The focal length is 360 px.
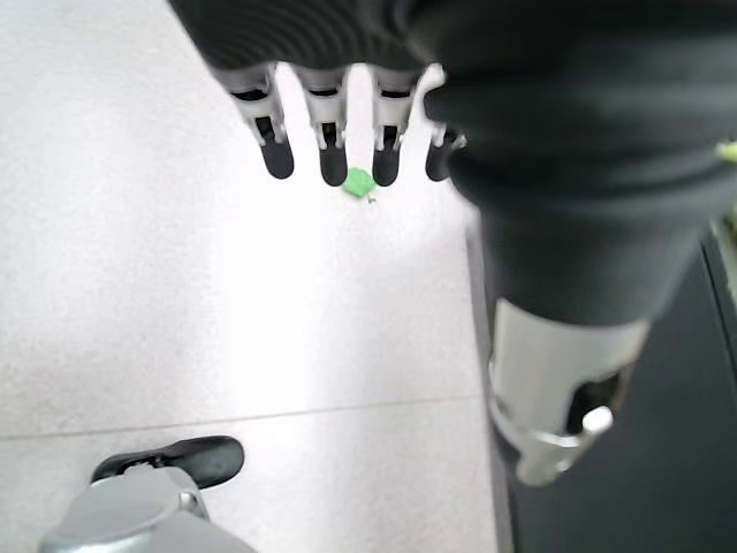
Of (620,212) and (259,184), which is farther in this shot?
(259,184)

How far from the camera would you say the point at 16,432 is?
454 millimetres

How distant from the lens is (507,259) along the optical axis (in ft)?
0.24

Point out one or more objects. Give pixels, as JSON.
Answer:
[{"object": "small green leaf", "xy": [358, 182]}]

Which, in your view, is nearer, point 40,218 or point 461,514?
point 40,218

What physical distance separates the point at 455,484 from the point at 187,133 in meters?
0.76

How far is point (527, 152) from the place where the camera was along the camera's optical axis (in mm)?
59

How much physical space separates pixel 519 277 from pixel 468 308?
2.231ft

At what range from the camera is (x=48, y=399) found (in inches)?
18.75

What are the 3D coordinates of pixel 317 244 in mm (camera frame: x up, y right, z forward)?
(95, -108, 655)

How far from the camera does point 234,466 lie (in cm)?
50.8

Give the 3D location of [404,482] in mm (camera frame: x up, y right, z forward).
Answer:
(-308, 47, 602)

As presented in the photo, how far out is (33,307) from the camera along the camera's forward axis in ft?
1.62

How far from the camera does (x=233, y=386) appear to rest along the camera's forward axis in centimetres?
55.4

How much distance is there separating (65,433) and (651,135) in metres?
0.65

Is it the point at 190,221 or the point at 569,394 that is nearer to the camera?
the point at 569,394

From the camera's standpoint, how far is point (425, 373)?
2.182 ft

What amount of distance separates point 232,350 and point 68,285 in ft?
0.79
